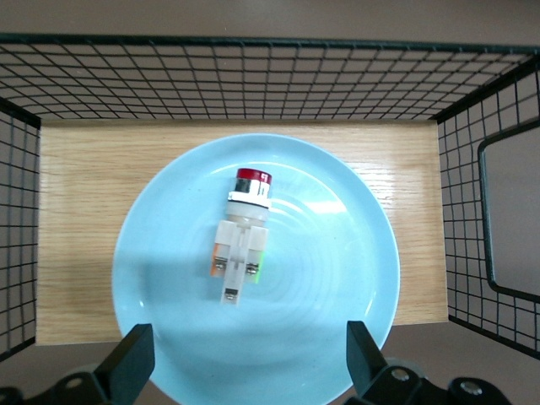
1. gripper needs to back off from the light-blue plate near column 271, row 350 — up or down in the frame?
up
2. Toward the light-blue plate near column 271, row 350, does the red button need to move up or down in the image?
down
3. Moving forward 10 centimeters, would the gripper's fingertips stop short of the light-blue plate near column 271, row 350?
no
